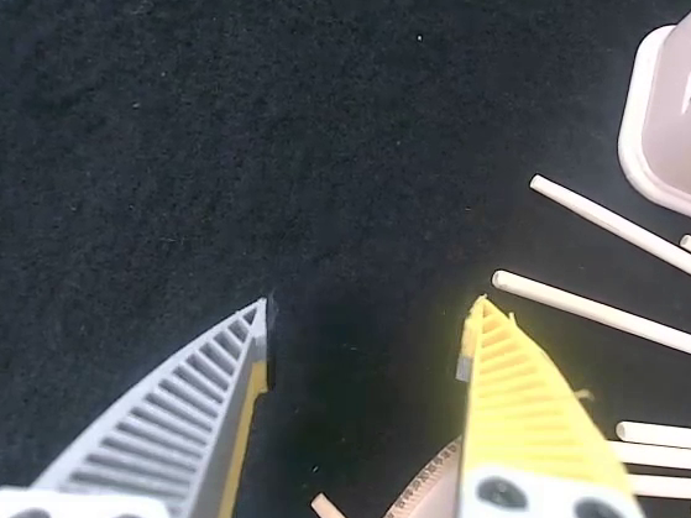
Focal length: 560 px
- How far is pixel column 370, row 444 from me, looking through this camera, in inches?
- 6.3 in
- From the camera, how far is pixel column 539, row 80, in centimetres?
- 19.9 cm
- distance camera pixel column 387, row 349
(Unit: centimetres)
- 16.7 cm
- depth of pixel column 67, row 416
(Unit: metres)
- 0.148 m
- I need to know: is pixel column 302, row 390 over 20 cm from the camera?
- no
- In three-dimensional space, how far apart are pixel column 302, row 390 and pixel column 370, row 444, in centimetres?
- 2.4 cm
